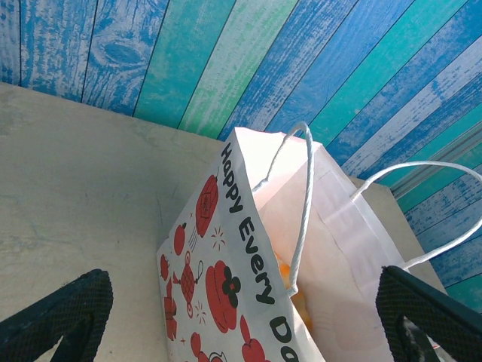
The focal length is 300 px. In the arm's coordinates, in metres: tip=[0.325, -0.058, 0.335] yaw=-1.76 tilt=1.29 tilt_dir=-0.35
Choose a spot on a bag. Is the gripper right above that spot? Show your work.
Bag: at (227, 279)
Spot straight below the gripper: below the image
Gap right in the image ≈ 0.052 m
Gap up in the image ≈ 0.067 m
Image right, in the arm's axes = (cos(yaw), sin(yaw)) = (cos(-1.76), sin(-1.76)) = (-0.188, -0.982)
Image up, in the arm's axes = (-sin(yaw), cos(yaw)) = (0.982, -0.188)
Move = gap right × image right + gap up × image up = 0.052 × (-0.188, -0.982) + 0.067 × (0.982, -0.188) = (0.056, -0.064) m
New position = tip + move = (0.325, -0.058) + (0.056, -0.064) = (0.381, -0.122) m
Length of the move = √(0.056² + (-0.064)²) = 0.085 m
Lined up (within 0.02 m)? 0.085 ≥ 0.02, so no
